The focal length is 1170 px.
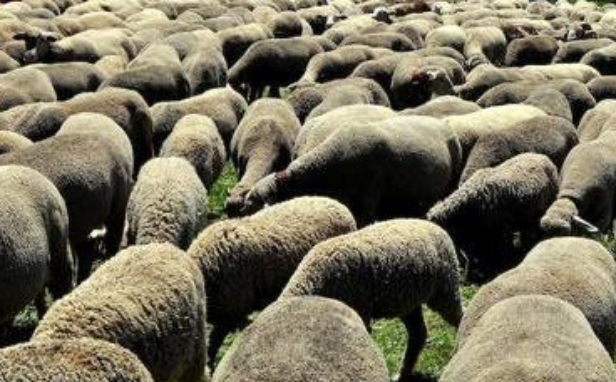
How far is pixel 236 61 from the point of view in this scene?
58.3 ft

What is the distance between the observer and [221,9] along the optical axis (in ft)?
68.6

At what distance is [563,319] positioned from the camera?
21.5 feet

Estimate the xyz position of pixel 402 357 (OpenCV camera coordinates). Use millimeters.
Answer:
(686, 1209, 8574)

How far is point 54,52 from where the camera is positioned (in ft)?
50.3

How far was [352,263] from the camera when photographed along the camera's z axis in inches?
297

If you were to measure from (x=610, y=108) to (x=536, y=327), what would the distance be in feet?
25.8

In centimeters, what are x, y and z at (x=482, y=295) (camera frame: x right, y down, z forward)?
(111, 66, 749)

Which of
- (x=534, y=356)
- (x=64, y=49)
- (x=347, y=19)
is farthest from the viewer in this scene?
(x=347, y=19)

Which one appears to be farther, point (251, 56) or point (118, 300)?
point (251, 56)

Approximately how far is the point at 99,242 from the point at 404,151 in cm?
298

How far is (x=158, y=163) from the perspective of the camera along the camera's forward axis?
390 inches

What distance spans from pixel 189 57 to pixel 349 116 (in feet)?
14.5

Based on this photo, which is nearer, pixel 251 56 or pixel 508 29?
pixel 251 56

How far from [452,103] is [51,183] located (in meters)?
6.06

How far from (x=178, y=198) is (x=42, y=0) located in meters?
12.8

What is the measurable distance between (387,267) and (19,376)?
3.10 metres

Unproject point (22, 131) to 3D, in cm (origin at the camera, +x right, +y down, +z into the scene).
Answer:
(-275, -57, 1120)

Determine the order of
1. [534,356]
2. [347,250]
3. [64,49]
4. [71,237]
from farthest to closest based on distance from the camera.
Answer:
[64,49]
[71,237]
[347,250]
[534,356]

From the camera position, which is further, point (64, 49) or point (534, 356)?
point (64, 49)

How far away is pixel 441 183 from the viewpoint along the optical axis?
11.2 m

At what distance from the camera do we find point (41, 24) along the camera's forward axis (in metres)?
17.7

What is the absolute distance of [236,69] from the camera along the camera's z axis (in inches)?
661
